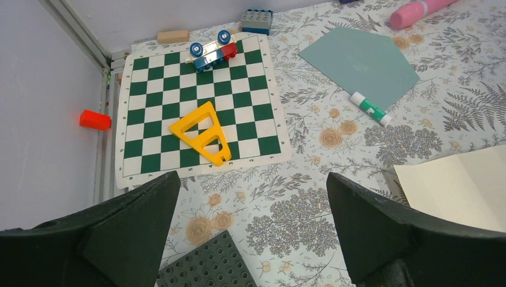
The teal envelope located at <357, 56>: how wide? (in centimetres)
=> 22
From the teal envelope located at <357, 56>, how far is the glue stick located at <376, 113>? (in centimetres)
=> 16
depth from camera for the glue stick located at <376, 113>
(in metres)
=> 0.46
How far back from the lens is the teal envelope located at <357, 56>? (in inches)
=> 22
